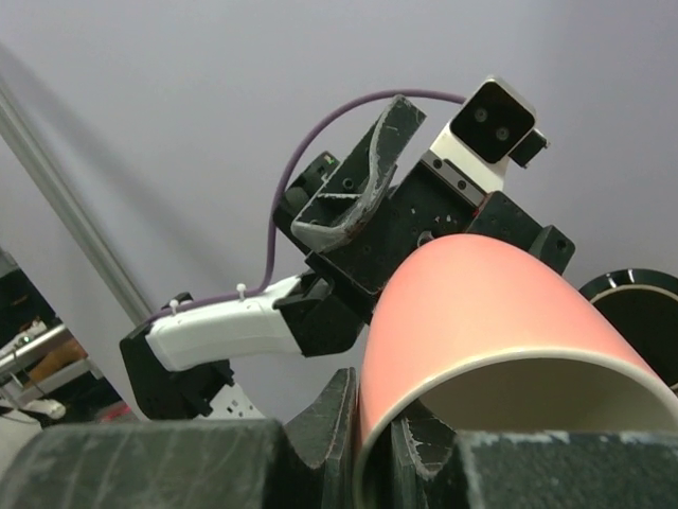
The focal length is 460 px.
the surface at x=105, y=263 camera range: 73.1 centimeters
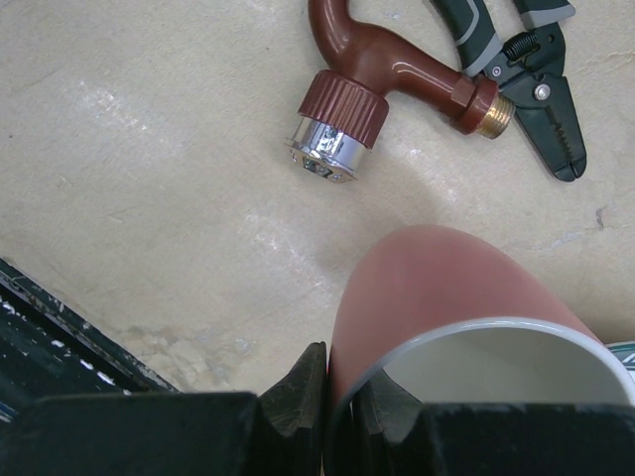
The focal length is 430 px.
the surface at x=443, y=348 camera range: 16.1 centimeters
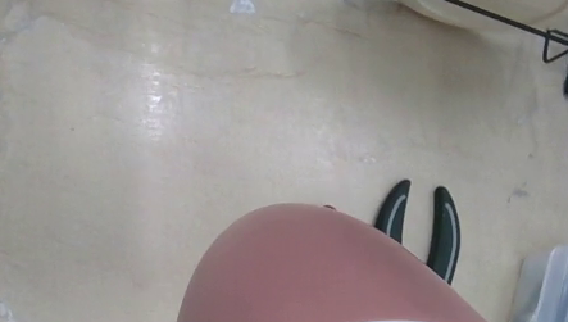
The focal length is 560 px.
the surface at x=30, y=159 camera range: 33.7 centimeters
